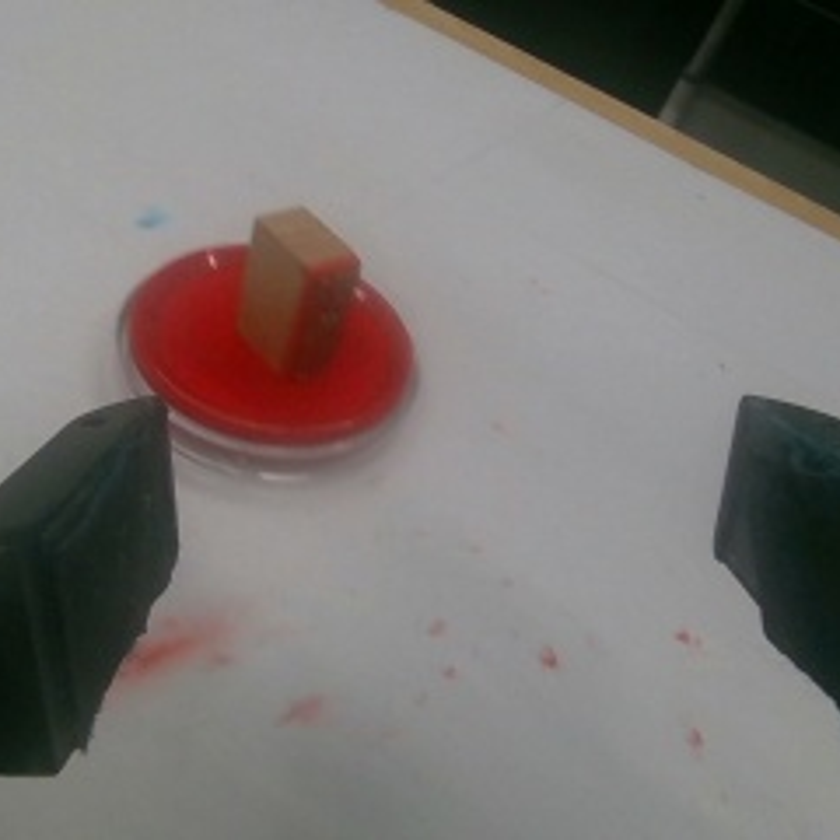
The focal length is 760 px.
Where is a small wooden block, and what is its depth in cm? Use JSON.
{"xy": [302, 260], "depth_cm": 17.2}
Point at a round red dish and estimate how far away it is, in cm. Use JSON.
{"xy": [201, 369], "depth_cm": 18.8}
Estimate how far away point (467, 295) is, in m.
0.267
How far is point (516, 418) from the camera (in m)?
0.230
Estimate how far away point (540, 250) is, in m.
0.302
